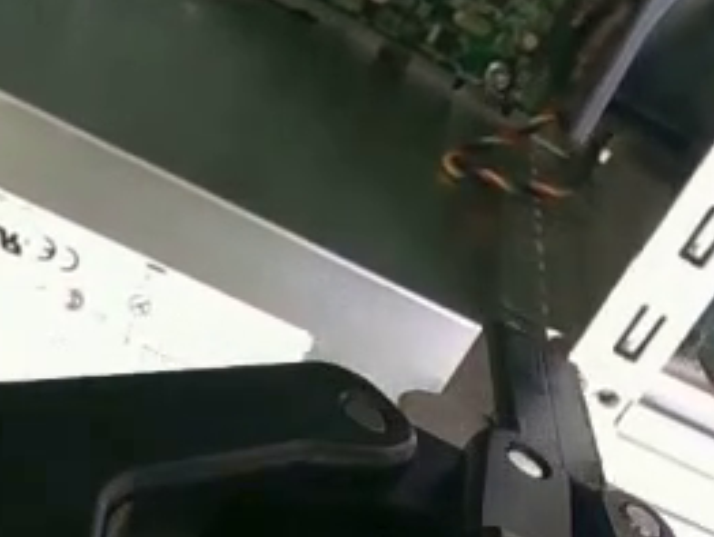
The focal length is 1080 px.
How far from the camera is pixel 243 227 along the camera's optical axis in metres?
0.21

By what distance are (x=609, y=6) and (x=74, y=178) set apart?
4.50 inches

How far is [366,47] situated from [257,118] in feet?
0.32

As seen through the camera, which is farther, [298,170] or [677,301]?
[298,170]

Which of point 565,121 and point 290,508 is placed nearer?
point 290,508

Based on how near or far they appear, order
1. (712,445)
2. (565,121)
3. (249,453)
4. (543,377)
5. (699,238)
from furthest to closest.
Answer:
(712,445)
(565,121)
(699,238)
(543,377)
(249,453)

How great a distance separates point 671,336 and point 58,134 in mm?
120

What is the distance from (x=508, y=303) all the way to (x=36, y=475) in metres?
0.16

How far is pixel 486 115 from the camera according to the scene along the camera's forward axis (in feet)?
1.13

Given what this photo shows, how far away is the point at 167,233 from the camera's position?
0.711ft

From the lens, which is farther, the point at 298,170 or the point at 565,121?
the point at 298,170

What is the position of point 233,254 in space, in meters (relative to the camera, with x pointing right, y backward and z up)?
(-0.024, -0.217, 0.002)

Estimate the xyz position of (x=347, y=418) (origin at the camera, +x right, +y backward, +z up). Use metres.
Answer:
(-0.001, -0.108, -0.015)

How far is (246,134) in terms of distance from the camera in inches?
9.67

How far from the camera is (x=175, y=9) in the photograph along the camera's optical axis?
0.958 feet

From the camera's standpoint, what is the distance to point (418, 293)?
217mm

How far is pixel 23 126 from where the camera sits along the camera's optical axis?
0.694 ft

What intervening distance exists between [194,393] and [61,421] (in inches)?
0.55

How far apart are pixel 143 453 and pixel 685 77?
0.14 metres

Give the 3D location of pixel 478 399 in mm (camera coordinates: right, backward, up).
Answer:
(16, -143, -17)

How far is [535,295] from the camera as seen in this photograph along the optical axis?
0.24 m

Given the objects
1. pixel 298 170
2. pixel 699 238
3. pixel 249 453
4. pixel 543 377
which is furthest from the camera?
pixel 298 170

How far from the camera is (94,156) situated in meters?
0.21
